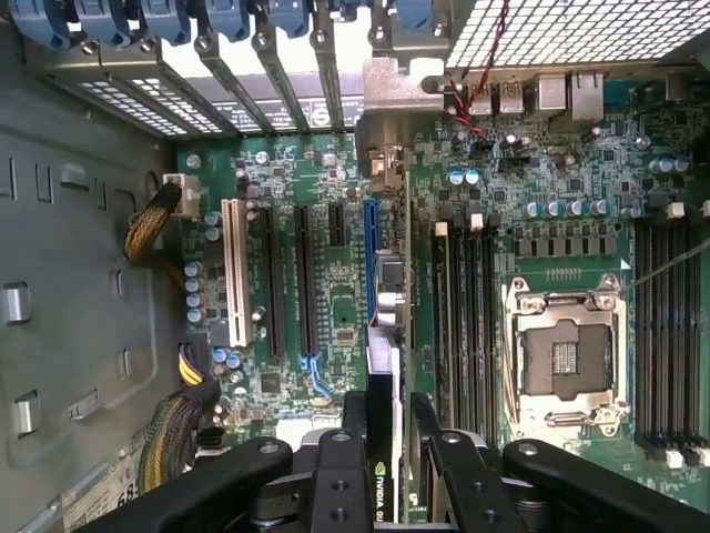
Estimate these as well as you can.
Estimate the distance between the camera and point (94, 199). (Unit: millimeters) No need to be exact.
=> 192
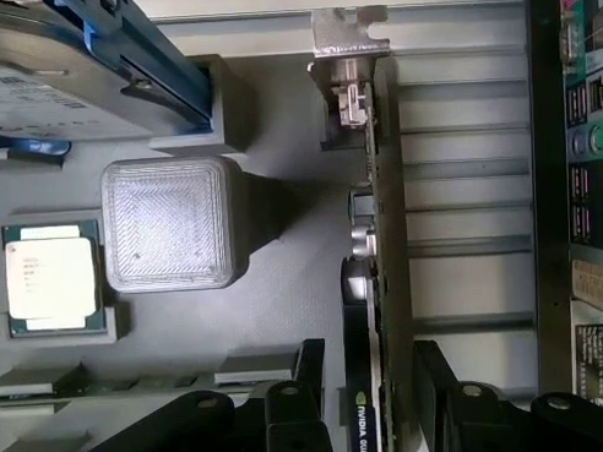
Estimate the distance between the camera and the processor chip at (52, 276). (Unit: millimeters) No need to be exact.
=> 238
